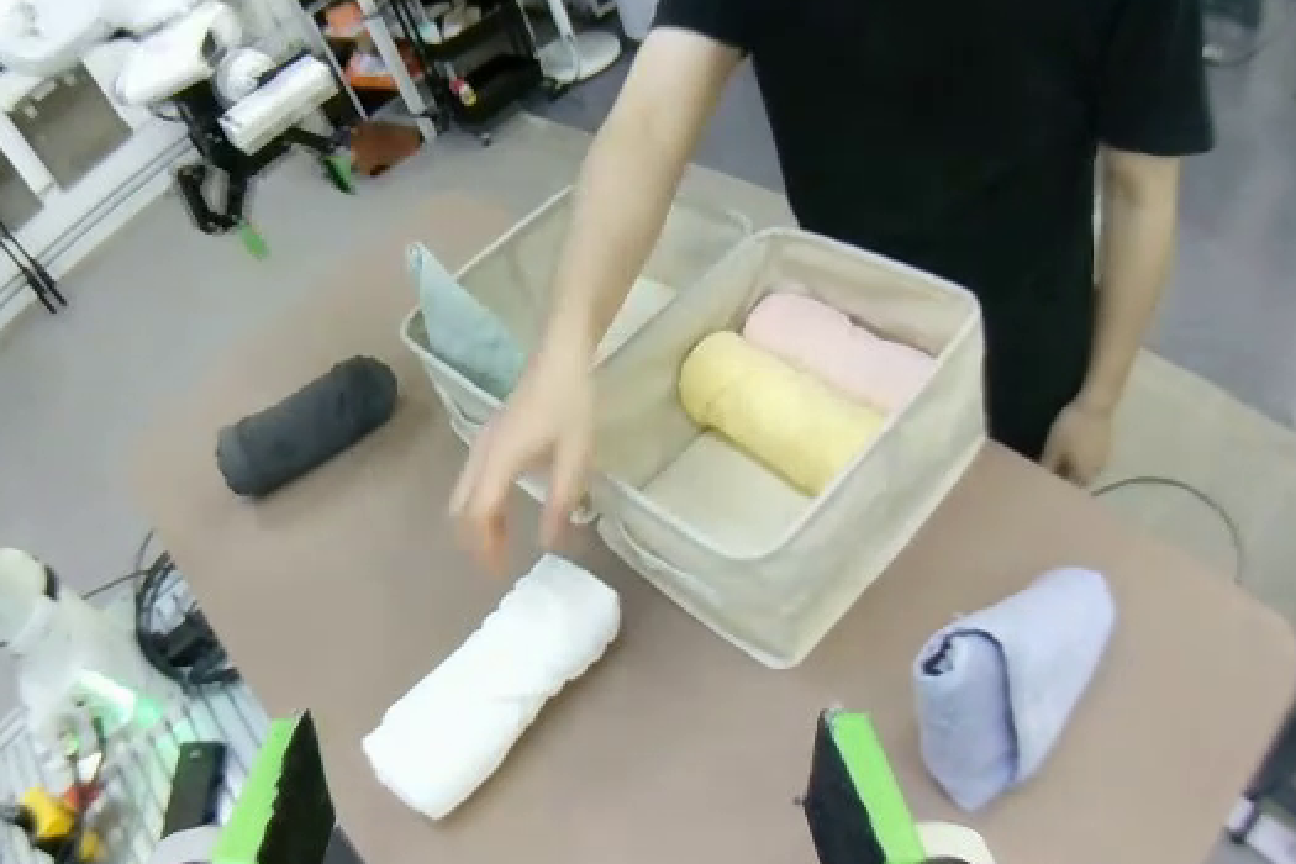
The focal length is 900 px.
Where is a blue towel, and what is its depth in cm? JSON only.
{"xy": [1005, 675], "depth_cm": 43.6}
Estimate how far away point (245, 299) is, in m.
3.044
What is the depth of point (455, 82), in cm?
305.5
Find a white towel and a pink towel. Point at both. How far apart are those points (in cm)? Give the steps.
White towel: at (445, 736), depth ≈ 61.8 cm
Pink towel: at (875, 371), depth ≈ 67.2 cm
Gap in the image plane ≈ 42.6 cm
Depth gap = 67.2 - 61.8 = 5.4 cm
Total distance = √(gap in the image plane² + depth gap²) = √(42.6² + 5.4²) = 42.9 cm
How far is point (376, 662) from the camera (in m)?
0.768
